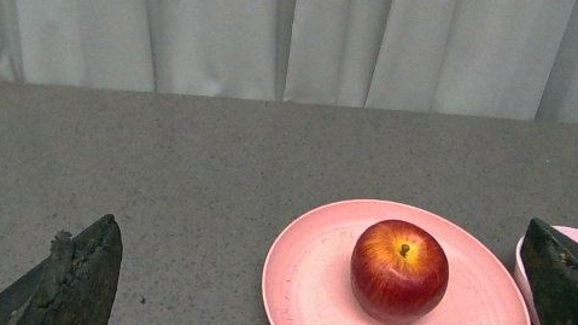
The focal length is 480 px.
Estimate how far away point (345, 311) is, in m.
0.42
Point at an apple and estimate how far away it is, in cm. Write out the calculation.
Position in the image: (398, 265)
Opposite edges: (375, 317), (420, 227)
Size in the image = sqrt((420 - 375)^2 + (317 - 227)^2) = 101 px
Real size: about 8.3 cm
Distance = focal length * real size / size in the image = 480 * 8.3 / 101 = 39.4 cm
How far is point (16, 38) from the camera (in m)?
0.72
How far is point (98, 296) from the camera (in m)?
0.09
